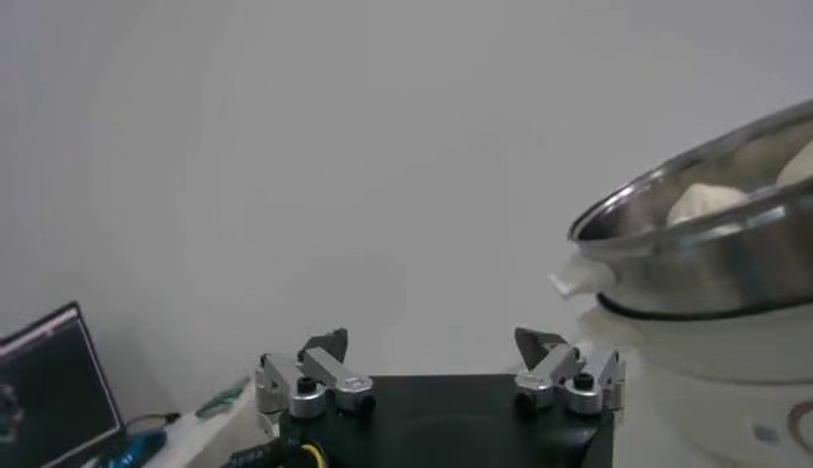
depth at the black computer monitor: 0.68 meters
